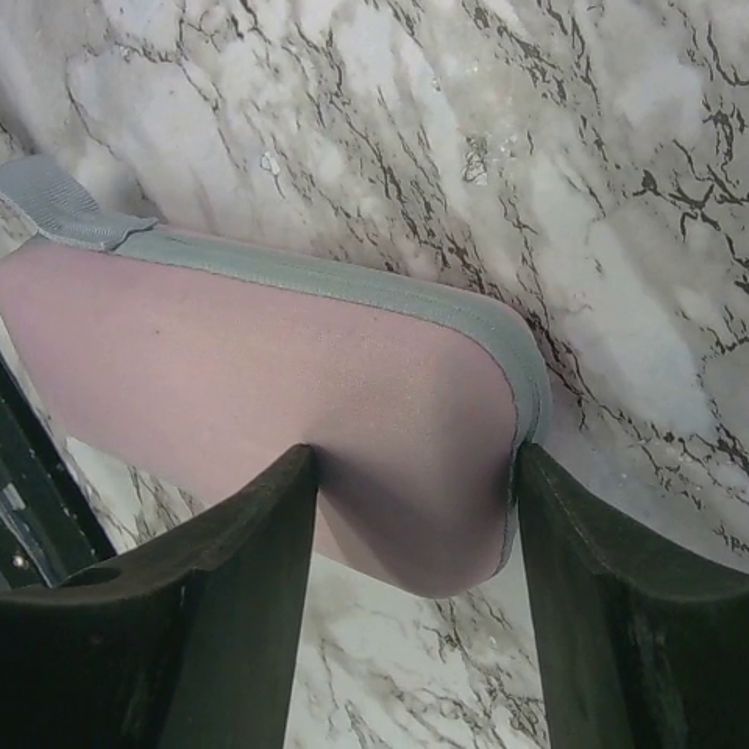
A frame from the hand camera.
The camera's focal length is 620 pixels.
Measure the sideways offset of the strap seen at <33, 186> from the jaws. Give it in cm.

left by 12.0 cm

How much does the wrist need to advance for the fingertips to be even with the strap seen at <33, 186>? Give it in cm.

about 8.4 cm

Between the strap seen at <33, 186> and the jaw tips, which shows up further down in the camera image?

the jaw tips

